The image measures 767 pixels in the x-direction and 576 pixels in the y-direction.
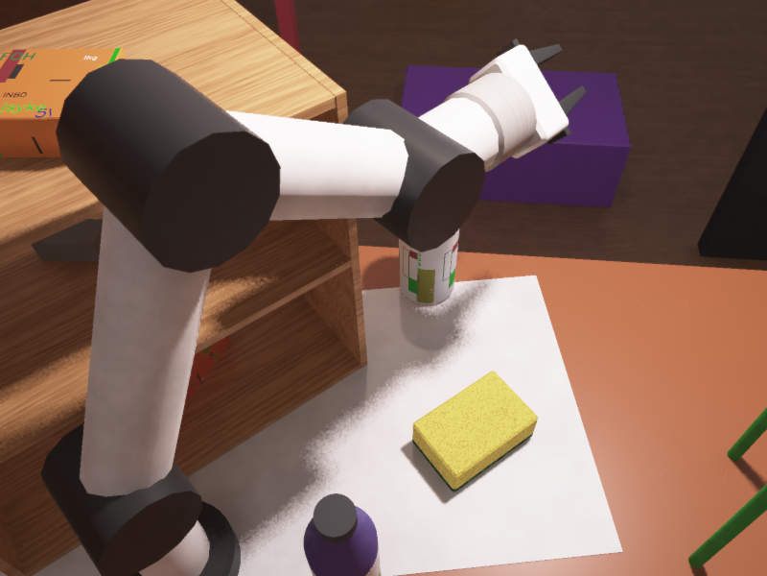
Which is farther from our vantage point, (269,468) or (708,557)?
(269,468)

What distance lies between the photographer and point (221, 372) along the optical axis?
71.3cm

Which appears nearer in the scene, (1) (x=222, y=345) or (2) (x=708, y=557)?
(2) (x=708, y=557)

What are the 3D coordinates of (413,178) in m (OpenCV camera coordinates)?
(0.019, -0.069, 0.412)

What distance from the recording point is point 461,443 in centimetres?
62.3

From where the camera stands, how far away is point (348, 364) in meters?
0.716

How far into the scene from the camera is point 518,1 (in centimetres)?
279.6

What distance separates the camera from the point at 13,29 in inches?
20.46

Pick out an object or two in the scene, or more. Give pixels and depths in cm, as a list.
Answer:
- block (72, 243): 57.5 cm
- bottle (341, 540): 44.8 cm

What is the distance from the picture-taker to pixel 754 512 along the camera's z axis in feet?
1.579

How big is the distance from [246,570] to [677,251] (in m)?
1.652

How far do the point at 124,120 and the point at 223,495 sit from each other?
0.439 meters

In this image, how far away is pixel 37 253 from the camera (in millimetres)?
586

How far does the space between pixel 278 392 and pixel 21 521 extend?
265mm

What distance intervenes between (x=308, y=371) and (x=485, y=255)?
0.270m

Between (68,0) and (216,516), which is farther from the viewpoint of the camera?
(68,0)

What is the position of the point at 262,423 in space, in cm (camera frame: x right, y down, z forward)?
(-12.4, 13.9, 67.3)

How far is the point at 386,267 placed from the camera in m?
0.815
